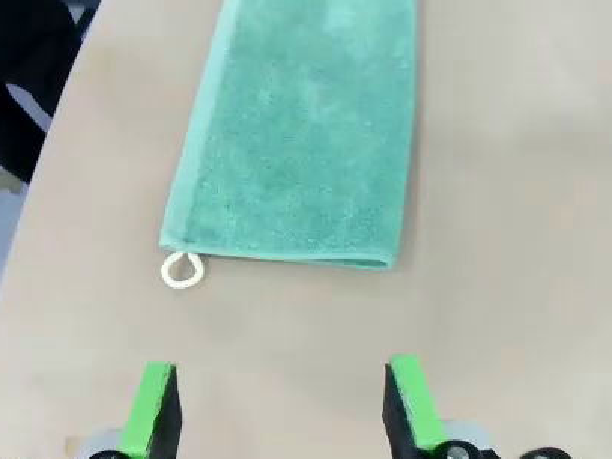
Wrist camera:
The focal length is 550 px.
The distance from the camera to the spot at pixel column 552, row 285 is 36.3 cm.
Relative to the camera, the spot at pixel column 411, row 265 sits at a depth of 37.7 cm.
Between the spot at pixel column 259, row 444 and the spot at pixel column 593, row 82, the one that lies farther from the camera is the spot at pixel column 593, row 82.
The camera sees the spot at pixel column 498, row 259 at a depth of 37.3 cm.
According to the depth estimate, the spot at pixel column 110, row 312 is 38.1 cm from the camera.
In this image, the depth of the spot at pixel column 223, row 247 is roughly 38.9 cm.
